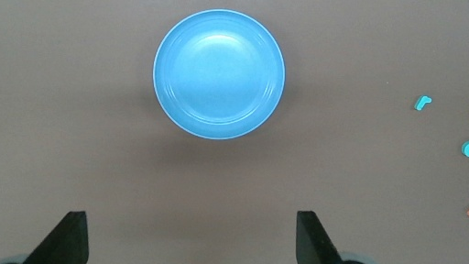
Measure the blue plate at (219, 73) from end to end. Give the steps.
Real size ≈ 19.8 cm
Edges: (153, 74), (285, 74)
Apparent size = 285 - 153 = 132 px
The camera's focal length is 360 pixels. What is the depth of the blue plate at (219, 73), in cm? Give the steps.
Distance = focal length × real size / apparent size = 360 × 19.8 / 132 = 54.0 cm
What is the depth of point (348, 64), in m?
0.56
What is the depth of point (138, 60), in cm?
55.2
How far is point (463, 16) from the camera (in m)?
0.54
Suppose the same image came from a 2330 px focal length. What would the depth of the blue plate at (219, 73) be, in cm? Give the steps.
Distance = focal length × real size / apparent size = 2330 × 19.8 / 132 = 349.5 cm
